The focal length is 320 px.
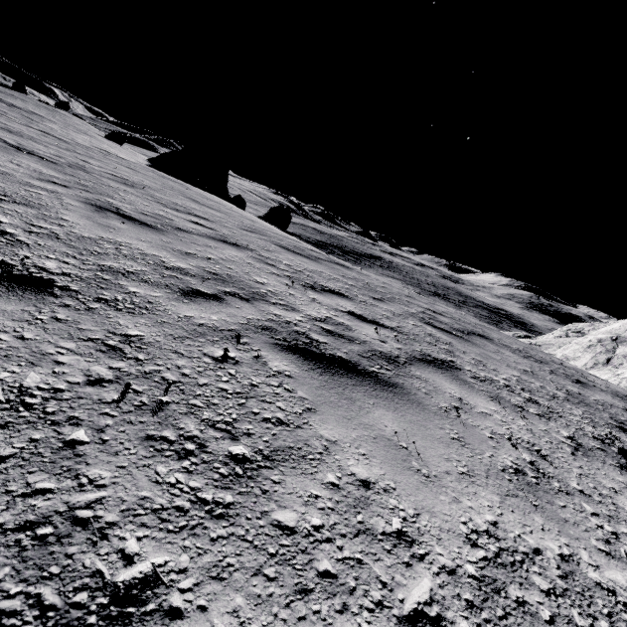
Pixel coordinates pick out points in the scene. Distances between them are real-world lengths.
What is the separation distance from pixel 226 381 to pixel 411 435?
1261 millimetres

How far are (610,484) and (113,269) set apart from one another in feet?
14.9

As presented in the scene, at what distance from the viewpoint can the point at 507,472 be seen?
2.12 m

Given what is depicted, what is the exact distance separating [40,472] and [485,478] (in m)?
2.23

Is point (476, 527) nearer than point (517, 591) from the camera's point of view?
No

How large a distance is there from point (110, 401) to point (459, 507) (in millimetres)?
1791

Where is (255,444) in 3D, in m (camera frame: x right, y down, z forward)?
(-0.28, 0.63, 1.52)

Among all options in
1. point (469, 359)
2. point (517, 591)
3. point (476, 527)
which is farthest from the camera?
point (469, 359)

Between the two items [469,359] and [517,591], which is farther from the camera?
[469,359]

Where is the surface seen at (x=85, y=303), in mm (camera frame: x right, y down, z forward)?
(-1517, -64, 2132)

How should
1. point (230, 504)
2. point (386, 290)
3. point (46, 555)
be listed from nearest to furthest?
point (46, 555) < point (230, 504) < point (386, 290)

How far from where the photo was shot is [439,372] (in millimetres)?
3584

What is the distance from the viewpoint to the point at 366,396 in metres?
2.37

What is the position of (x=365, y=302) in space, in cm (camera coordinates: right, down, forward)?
(92, -19, 564)

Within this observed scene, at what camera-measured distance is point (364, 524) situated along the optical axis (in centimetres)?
133

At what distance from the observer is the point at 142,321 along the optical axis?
2.19 metres

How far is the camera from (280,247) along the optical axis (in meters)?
7.89

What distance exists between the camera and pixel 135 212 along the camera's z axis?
17.4ft

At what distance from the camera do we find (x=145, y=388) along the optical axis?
1604 millimetres

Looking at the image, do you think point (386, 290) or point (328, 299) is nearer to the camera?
point (328, 299)

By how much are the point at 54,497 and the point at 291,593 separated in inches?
31.8

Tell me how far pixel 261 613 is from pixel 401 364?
2662 mm

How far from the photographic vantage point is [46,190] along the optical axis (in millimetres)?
4468
